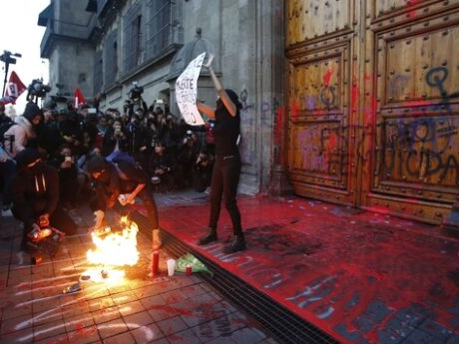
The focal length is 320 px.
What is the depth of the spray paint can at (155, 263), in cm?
324.0
